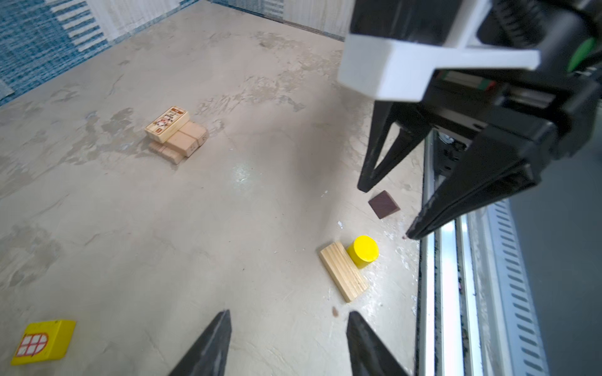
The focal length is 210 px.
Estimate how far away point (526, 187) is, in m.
0.128
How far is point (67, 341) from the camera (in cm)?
20.3
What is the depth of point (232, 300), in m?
0.236
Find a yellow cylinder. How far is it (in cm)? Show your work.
Pixel: (362, 251)
Edge pixels: (351, 258), (375, 242)
Size in the image = √((375 - 351)² + (258 - 242)²) = 29 px
True size ≈ 3.4 cm
Distance from the camera = focal length × true size / size in the image = 210 × 3.4 / 29 = 24.6 cm
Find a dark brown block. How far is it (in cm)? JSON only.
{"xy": [383, 205], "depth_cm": 30.6}
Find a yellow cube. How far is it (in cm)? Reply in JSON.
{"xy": [47, 337], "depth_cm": 19.2}
